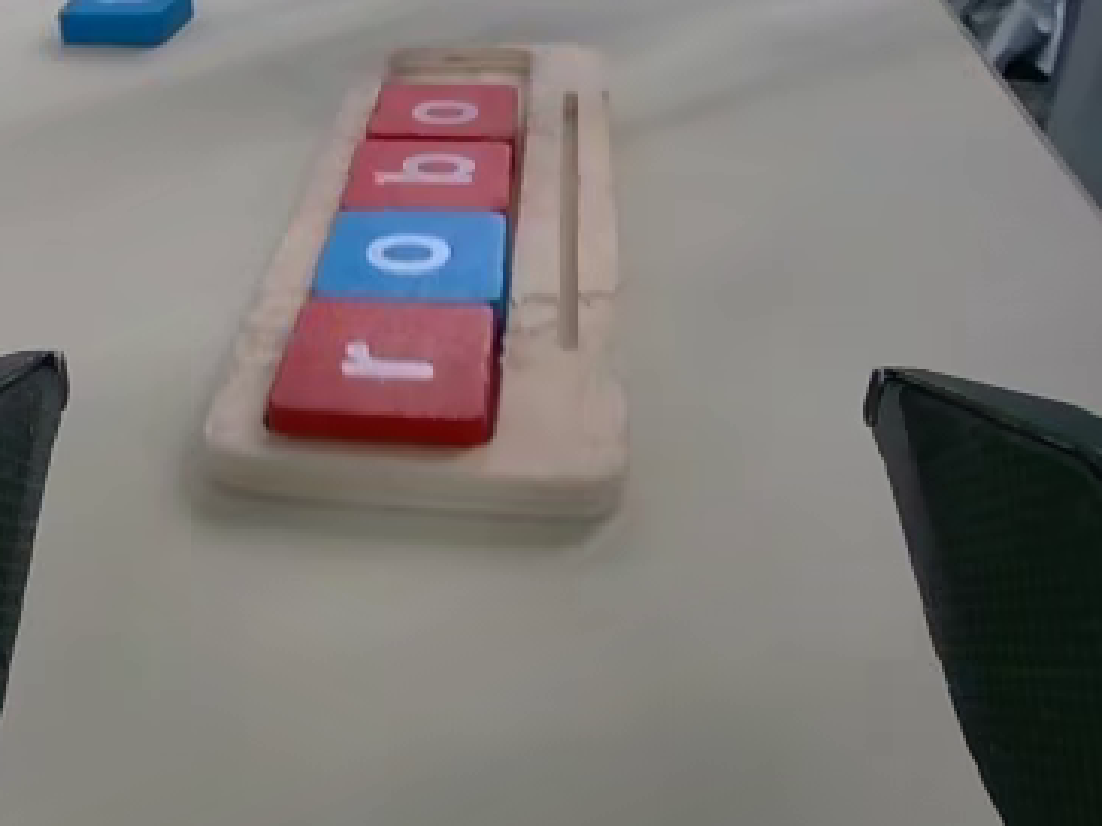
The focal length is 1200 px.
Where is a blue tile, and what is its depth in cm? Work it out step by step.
Location: (379, 252)
Opposite edges: (319, 260), (504, 260)
Size in the image = 504 − 319 = 185 px
True size ≈ 2.9 cm
Distance = focal length × true size ÷ size in the image = 1200 × 2.9 ÷ 185 = 18.8 cm
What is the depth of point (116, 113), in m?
0.28
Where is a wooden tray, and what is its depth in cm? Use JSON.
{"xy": [555, 455], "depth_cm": 15.5}
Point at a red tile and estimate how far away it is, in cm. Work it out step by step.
Location: (373, 367)
Opposite edges: (279, 364), (494, 378)
Size in the image = √((494 − 279)² + (378 − 364)²) = 215 px
True size ≈ 3.0 cm
Distance = focal length × true size ÷ size in the image = 1200 × 3.0 ÷ 215 = 16.7 cm
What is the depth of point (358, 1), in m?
0.34
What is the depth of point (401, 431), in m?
0.16
